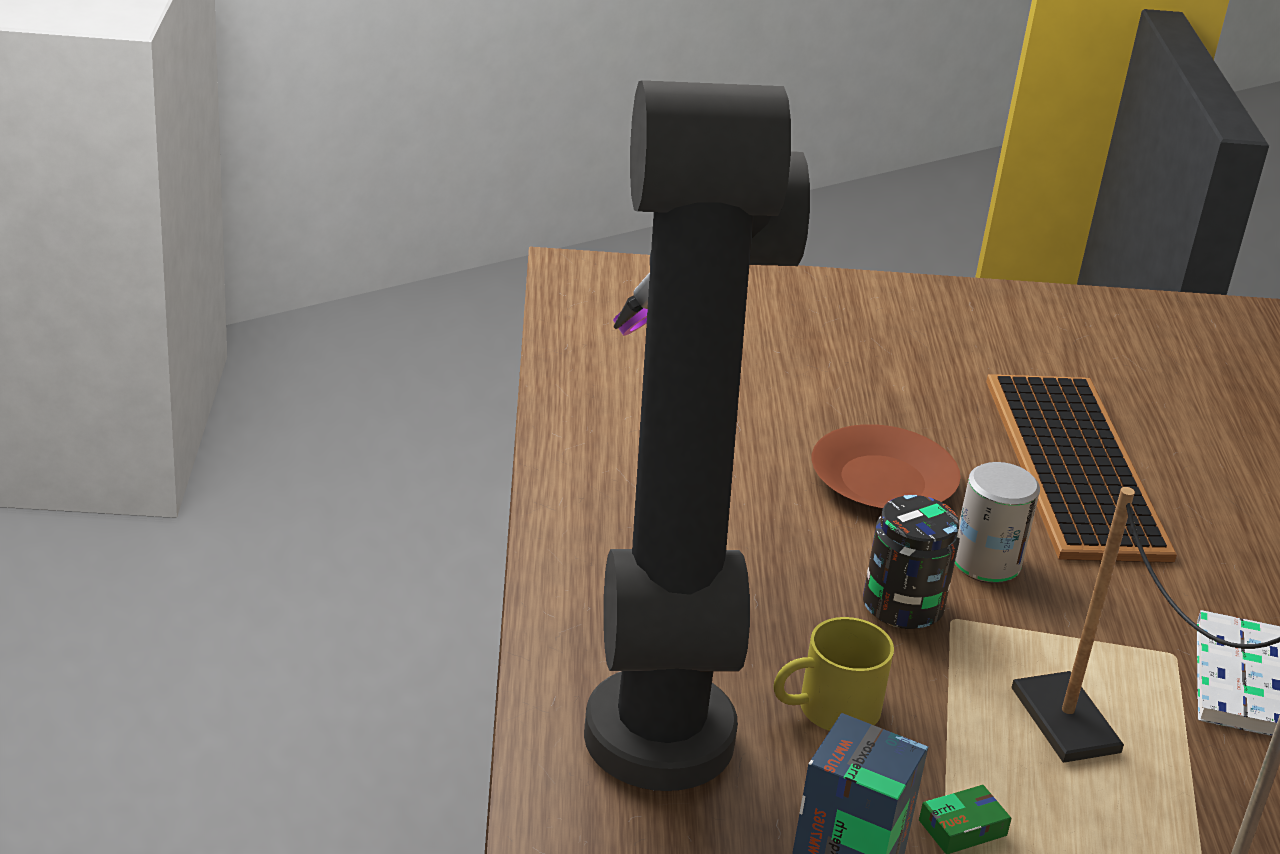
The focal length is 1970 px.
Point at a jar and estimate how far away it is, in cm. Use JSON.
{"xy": [911, 562], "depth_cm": 194.8}
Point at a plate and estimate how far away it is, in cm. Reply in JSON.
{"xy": [884, 464], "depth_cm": 224.1}
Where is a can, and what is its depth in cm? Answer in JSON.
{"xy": [996, 521], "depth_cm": 203.0}
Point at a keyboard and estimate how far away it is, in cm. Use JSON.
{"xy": [1076, 466], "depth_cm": 224.8}
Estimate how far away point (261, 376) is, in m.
3.996
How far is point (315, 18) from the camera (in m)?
3.897
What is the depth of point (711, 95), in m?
1.566
